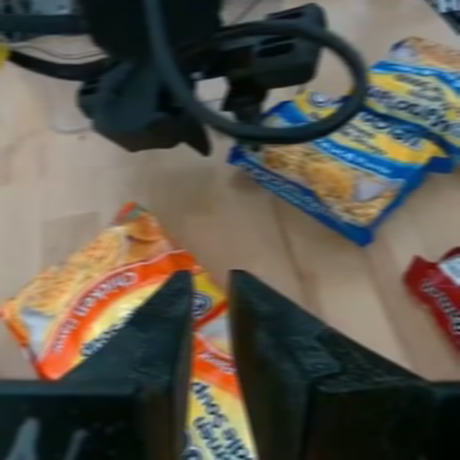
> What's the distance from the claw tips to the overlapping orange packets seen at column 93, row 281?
Approximately 197 mm.
